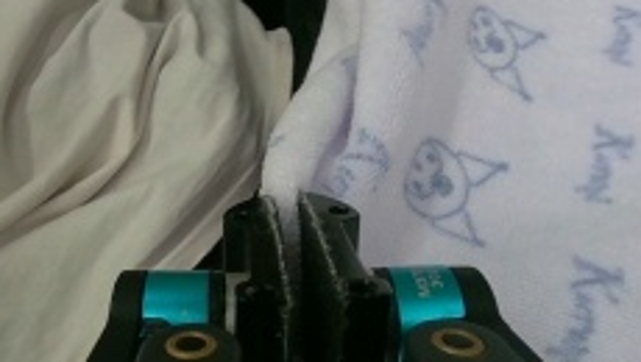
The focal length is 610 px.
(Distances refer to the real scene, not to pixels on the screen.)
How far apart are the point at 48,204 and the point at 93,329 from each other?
8.2 centimetres

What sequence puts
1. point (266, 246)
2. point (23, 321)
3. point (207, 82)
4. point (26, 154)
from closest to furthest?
point (266, 246)
point (23, 321)
point (26, 154)
point (207, 82)

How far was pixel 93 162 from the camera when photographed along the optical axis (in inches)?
13.54

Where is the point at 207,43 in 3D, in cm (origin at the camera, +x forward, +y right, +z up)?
(39.4, -7.4, 8.9)

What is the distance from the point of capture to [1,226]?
0.317 metres

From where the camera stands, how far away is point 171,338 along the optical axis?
0.069 m

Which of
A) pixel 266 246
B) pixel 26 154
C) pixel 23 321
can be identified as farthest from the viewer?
pixel 26 154

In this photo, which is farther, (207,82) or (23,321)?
(207,82)

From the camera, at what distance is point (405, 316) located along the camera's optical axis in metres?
0.082

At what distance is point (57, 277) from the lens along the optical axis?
1.007ft

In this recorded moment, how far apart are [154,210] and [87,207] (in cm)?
3.8

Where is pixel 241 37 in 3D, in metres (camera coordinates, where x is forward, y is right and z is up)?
(0.436, -0.058, 0.102)

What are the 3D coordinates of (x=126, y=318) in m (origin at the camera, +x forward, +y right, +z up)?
(0.080, -0.027, -0.019)

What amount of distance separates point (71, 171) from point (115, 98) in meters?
0.051

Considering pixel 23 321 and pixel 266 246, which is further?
pixel 23 321

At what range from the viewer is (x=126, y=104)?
1.161 feet

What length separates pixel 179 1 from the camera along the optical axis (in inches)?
16.93

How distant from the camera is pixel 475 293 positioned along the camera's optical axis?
86mm

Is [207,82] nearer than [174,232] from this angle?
No

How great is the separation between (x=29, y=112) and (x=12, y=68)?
0.027m

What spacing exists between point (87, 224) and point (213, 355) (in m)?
0.279

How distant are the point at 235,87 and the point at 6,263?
17.1cm

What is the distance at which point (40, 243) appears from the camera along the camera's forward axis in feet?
1.028
